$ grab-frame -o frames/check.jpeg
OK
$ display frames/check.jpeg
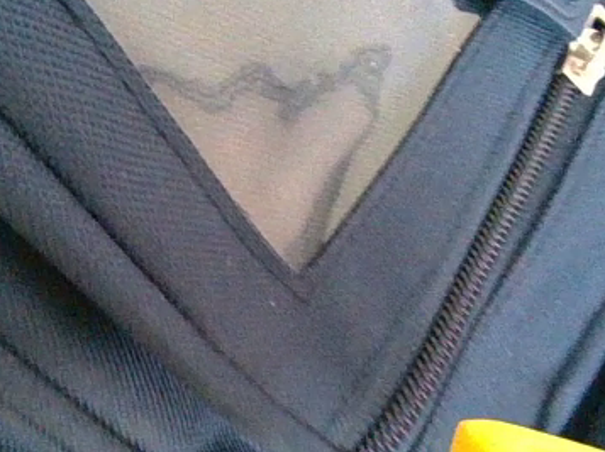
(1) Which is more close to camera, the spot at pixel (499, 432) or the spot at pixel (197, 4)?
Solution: The spot at pixel (499, 432)
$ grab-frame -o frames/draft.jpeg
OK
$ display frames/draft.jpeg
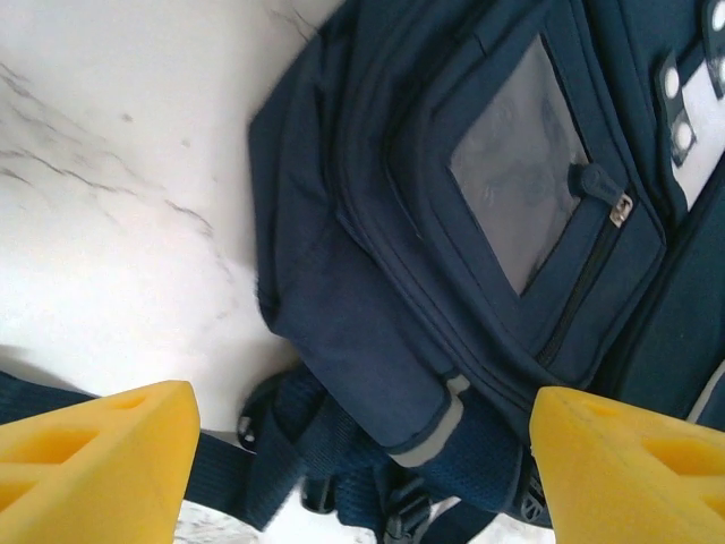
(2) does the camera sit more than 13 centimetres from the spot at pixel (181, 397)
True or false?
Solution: False
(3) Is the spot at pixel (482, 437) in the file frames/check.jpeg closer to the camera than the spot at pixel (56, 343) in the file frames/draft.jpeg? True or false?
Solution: True
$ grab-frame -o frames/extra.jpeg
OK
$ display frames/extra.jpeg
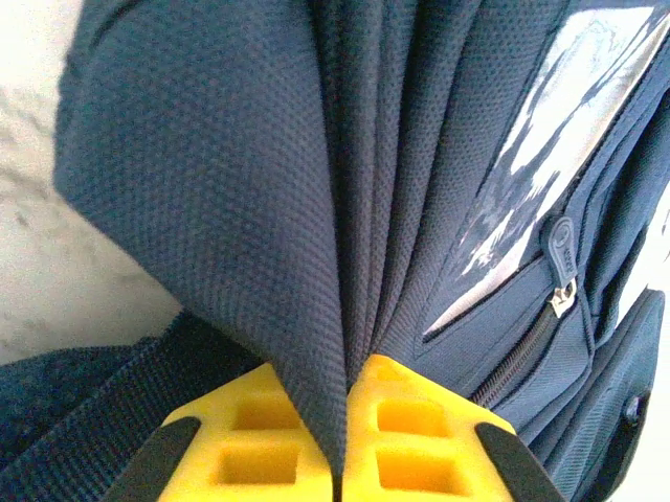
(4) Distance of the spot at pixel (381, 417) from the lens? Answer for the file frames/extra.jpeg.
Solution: ~7.0 centimetres
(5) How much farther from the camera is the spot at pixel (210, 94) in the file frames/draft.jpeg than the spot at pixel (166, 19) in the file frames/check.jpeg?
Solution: 3.5 centimetres
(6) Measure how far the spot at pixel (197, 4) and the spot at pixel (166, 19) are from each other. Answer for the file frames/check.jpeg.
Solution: ~0.7 centimetres
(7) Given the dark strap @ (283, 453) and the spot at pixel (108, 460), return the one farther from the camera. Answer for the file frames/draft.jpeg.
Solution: The dark strap @ (283, 453)
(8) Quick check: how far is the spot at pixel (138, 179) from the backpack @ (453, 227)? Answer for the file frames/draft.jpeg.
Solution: ~10.3 centimetres
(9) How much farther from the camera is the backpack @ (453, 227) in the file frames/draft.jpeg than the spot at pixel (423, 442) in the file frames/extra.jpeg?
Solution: 9.4 centimetres
